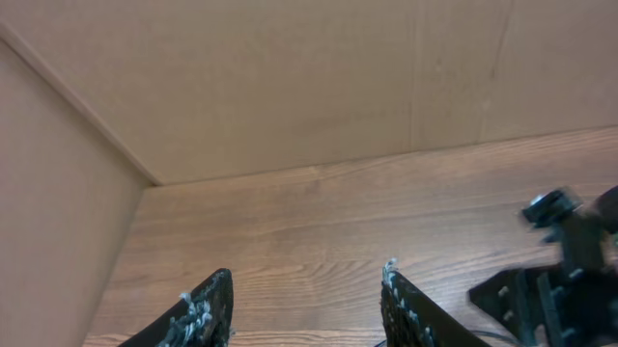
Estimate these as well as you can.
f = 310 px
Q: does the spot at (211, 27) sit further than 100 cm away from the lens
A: no
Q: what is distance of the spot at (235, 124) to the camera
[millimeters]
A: 694 mm
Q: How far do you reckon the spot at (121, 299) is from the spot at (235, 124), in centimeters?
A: 46.5 cm
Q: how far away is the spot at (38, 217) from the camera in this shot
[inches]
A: 24.1 in
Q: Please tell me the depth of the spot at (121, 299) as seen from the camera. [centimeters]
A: 69.3 cm
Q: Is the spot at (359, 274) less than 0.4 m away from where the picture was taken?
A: no
